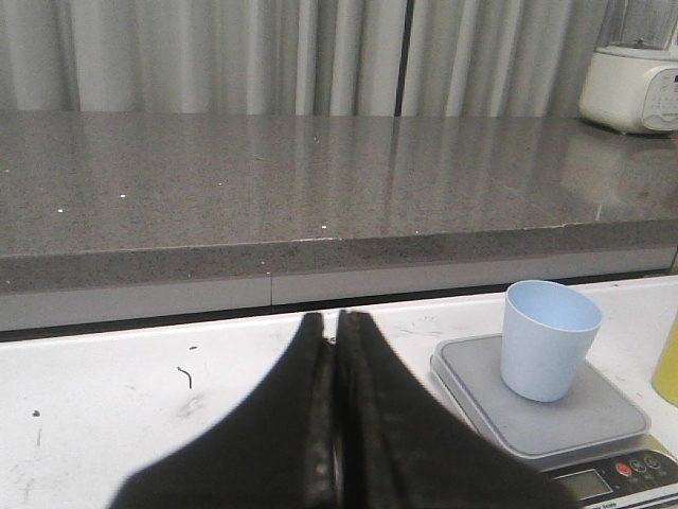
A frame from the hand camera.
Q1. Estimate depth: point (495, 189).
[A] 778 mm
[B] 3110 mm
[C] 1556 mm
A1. A

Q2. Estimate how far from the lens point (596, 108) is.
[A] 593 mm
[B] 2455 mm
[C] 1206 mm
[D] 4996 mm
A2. C

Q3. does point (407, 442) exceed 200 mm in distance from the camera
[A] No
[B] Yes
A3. A

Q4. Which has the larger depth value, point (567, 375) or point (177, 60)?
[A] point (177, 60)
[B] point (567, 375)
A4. A

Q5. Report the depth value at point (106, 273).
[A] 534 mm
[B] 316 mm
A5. A

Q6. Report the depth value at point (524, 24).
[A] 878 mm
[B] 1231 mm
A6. B

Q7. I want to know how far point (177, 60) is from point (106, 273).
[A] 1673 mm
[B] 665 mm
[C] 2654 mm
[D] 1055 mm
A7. B

